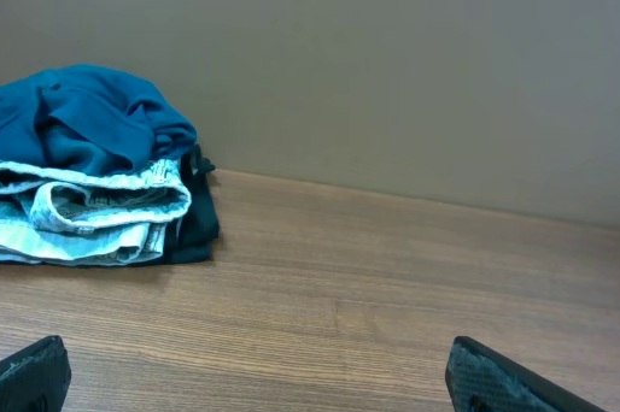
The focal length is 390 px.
Along where the gripper points, the separation between its tips and the dark cloth located at (192,234) is 29.4 centimeters.
Ignoring sideways offset, the dark-blue garment located at (85,119) is ahead of the fingertips along the gripper's axis by 33.7 centimeters.
To line up with the dark cloth located at (192,234), the gripper must shift left.
To grasp the dark-blue garment located at (85,119), the jaws have to slide left.
